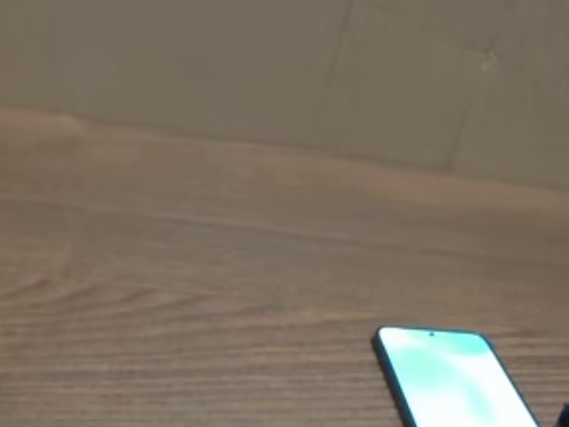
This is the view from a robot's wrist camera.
Question: For this image, is the camera closer to the surface at 385,142 or not, when compared with the surface at 534,273?
Answer: No.

Question: For this image, is the surface at 504,96 less than 40 cm away from the camera?
Answer: No.

Question: In this picture, how far from the camera is the surface at 157,167?
Answer: Approx. 53.6 cm.

Question: Depth estimate for the surface at 490,255, please.
Answer: Approx. 53.1 cm.

